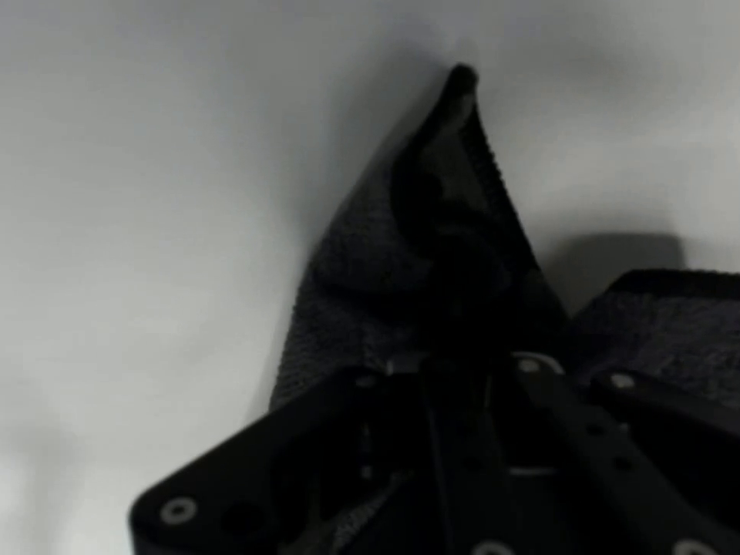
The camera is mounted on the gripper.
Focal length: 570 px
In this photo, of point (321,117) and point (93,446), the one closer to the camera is point (321,117).
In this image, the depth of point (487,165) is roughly 16.0 centimeters.
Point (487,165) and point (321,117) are 4.9 centimeters apart.
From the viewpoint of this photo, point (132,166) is 16.3 centimeters away.
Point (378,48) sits 15.5 centimeters from the camera.
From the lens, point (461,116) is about 15.7 centimeters away.
